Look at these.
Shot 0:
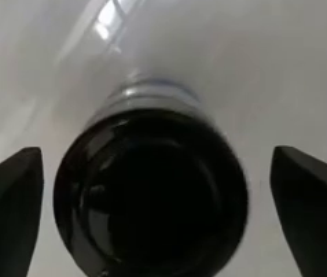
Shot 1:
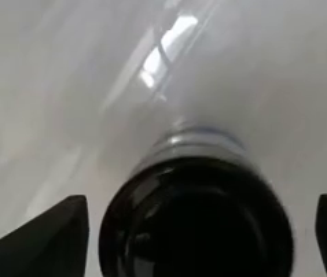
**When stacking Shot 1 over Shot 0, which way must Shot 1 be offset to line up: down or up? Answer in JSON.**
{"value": "up"}

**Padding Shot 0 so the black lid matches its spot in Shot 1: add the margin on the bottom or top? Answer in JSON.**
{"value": "top"}

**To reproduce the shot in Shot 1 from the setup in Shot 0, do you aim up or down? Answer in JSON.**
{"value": "up"}

